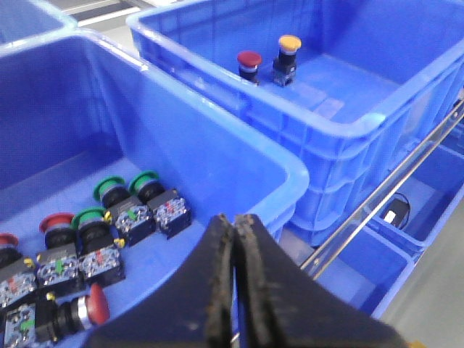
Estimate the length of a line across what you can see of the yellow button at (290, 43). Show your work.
Physical size ≈ 3.6 cm
Edges: (279, 43), (301, 43)
Size in pixels = 301 - 279 = 22 px
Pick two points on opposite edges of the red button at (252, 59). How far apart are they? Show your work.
Physical size ≈ 3.8 cm
Edges: (237, 59), (262, 59)
Size in pixels = 262 - 237 = 25 px
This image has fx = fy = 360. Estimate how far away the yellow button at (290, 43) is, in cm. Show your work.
Depth = focal length · physical size / size in pixels = 360 · 3.6 / 22 = 58.9 cm
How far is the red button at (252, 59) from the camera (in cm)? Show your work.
Depth = focal length · physical size / size in pixels = 360 · 3.8 / 25 = 54.7 cm
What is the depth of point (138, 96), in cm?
38.3
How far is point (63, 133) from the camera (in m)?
0.453
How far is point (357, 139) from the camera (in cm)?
30.2
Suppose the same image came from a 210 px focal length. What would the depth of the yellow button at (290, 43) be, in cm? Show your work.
Depth = focal length · physical size / size in pixels = 210 · 3.6 / 22 = 34.4 cm
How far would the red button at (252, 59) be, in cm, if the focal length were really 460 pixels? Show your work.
Depth = focal length · physical size / size in pixels = 460 · 3.8 / 25 = 69.9 cm
